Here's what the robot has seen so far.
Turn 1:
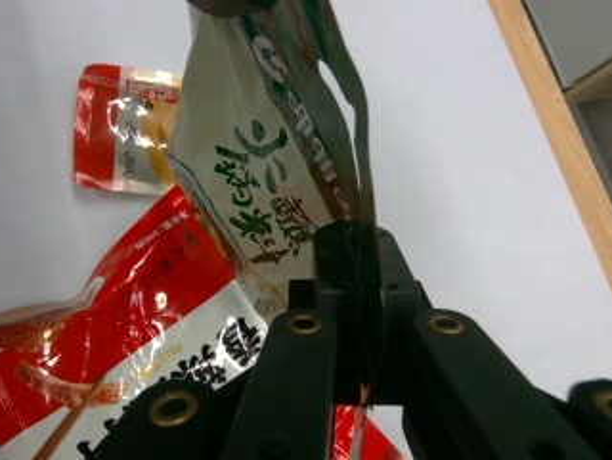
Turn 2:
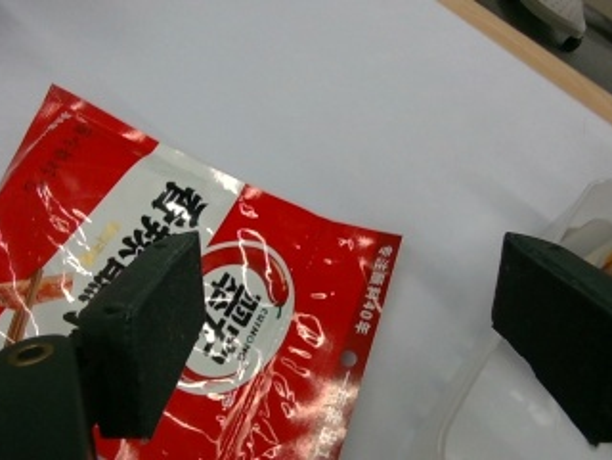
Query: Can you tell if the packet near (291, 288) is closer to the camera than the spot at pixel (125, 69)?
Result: yes
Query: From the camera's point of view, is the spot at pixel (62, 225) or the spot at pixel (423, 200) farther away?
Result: the spot at pixel (423, 200)
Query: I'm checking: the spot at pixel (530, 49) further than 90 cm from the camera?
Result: no
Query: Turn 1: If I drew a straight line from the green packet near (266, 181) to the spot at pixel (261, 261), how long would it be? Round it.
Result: approx. 5 cm
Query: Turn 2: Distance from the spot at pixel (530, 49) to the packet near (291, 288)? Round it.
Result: approx. 41 cm
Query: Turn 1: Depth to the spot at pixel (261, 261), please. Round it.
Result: approx. 16 cm
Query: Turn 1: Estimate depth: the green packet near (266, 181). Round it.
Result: approx. 13 cm
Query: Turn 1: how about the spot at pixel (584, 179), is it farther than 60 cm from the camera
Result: no
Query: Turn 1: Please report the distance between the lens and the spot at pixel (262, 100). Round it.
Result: approx. 10 cm
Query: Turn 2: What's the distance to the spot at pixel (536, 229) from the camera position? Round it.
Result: approx. 29 cm
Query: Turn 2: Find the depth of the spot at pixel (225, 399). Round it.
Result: approx. 19 cm
